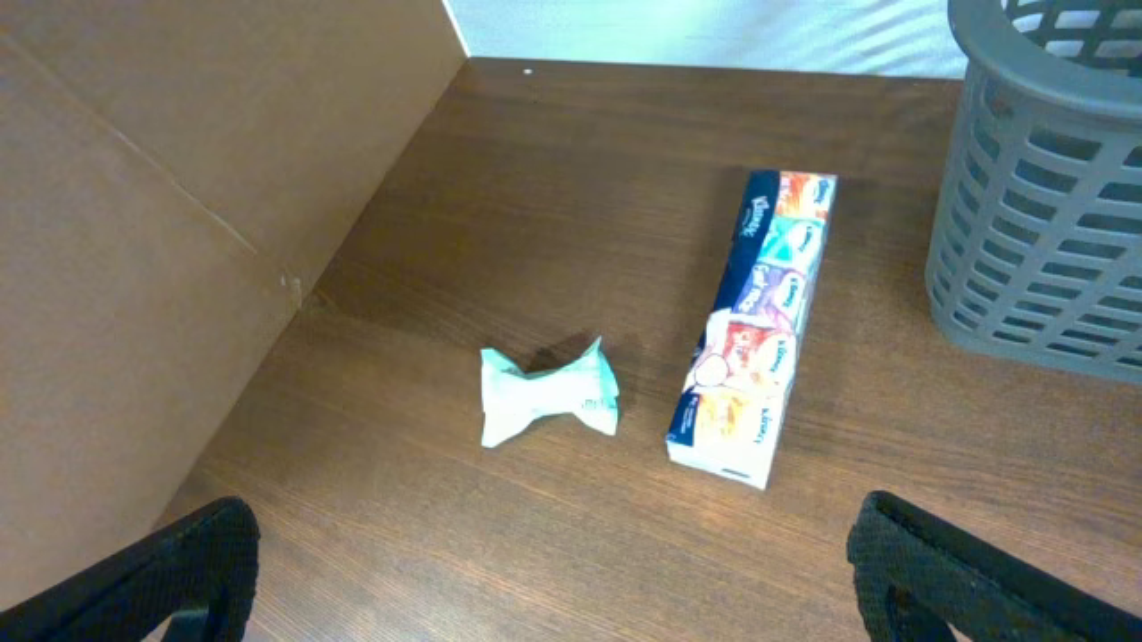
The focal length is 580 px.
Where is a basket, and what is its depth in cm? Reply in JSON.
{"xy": [1032, 273], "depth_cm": 32.2}
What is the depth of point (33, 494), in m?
0.463
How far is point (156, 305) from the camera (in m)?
0.516
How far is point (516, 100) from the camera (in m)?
0.747
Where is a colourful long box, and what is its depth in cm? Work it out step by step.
Pixel: (723, 434)
Edge pixels: (713, 307), (801, 333)
Apparent span = √((801 - 713)² + (333 - 307)²) = 92 px
Real span ≈ 6.7 cm
Depth = focal length · real span / apparent span = 580 · 6.7 / 92 = 42.2 cm
